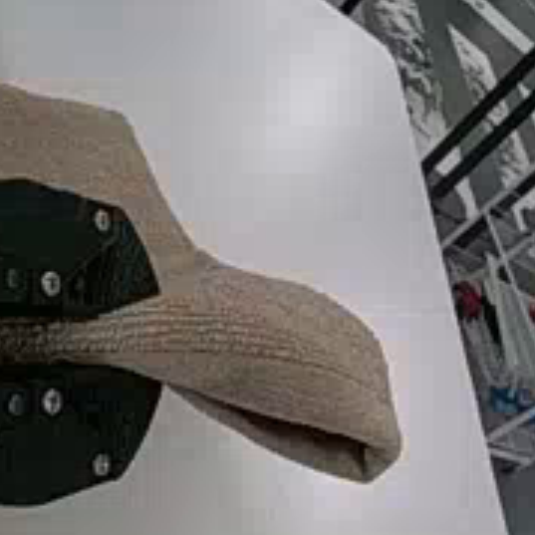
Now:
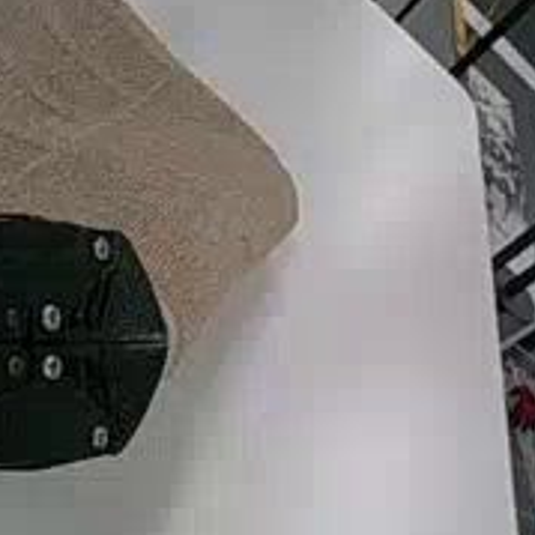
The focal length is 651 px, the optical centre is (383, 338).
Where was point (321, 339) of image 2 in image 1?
[331, 294]
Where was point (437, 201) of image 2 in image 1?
[383, 163]
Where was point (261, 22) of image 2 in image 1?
[226, 41]
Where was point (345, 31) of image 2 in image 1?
[284, 23]
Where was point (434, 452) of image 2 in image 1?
[416, 357]
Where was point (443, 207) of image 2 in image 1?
[388, 167]
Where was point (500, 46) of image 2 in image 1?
out of view
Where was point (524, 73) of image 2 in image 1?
out of view
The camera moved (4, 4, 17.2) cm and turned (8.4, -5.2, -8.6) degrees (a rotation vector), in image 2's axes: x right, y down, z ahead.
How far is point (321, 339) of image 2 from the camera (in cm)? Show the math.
In image 1: (331, 294)
Lens distortion: small
Without the rotation = (331, 294) rotated by (-8.4, 5.2, 8.6) degrees = (390, 386)
Shift in x = 390 - 321 = 69 px
Pixels from centre = 390 - 383 = 7 px
Depth = (focal length * move right - pixels from centre * move ahead) / shift = (651 * 4 - 7 * 17.2) / 69 = (2604 - 120.4) / 69 = 2483.6 / 69 = 36.0 cm
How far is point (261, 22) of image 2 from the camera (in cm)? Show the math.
In image 1: (226, 41)
Lens distortion: small
Without the rotation = (226, 41) rotated by (-8.4, 5.2, 8.6) degrees = (330, 139)
Shift in y = 139 - 22 = 117 px
Pixels from centre = 139 - 338 = -199 px
Depth = (focal length * move down - pixels from centre * move ahead) / shift = (651 * 4 - (-199) * 17.2) / 117 = (2604 - (-3422.8)) / 117 = 6026.8 / 117 = 51.5 cm
